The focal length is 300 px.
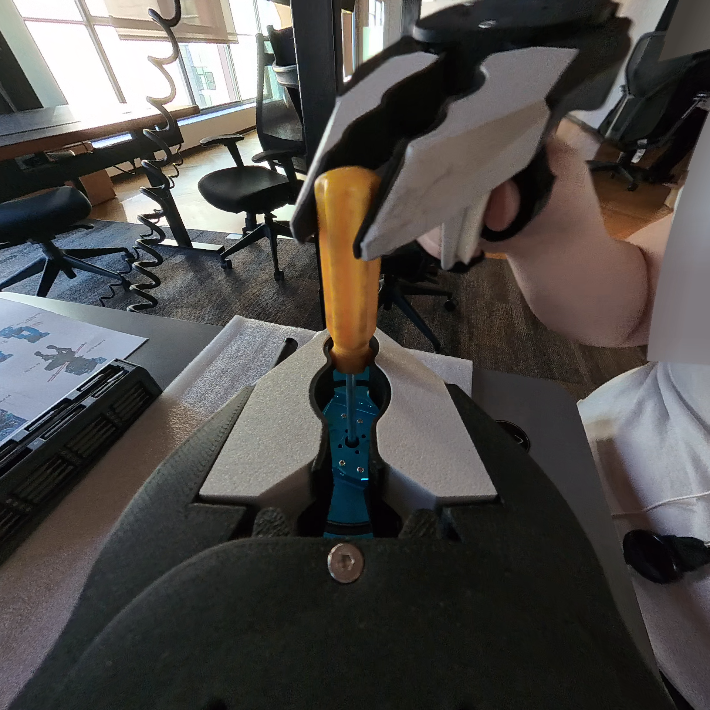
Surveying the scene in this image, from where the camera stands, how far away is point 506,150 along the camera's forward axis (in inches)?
3.07

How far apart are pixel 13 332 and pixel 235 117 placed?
19.650ft

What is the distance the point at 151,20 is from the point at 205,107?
1.163 metres

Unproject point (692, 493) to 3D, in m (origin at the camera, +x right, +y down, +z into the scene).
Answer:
(0.228, 0.094, 0.202)

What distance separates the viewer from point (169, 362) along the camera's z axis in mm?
323

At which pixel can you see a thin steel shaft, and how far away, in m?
(351, 407), 0.142 m

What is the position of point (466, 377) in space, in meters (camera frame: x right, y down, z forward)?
(0.111, 0.022, 0.296)

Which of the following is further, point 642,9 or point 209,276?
point 642,9

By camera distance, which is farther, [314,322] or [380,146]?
[314,322]

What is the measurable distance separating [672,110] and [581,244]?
3863 mm

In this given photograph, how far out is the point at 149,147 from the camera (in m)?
1.394

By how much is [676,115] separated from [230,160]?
4.494 metres

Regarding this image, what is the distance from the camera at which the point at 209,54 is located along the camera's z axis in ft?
13.999

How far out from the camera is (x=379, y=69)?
0.113m

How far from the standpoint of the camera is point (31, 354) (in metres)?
0.326

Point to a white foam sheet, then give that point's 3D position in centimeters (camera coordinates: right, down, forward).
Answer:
(246, 361), at (-11.5, 0.7, 31.5)

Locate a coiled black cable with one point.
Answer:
(154, 192)

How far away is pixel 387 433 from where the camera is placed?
0.079 m

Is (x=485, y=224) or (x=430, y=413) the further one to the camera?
(x=485, y=224)

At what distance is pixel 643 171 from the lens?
283.2cm

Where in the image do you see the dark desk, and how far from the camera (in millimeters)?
(526,407), 271 millimeters
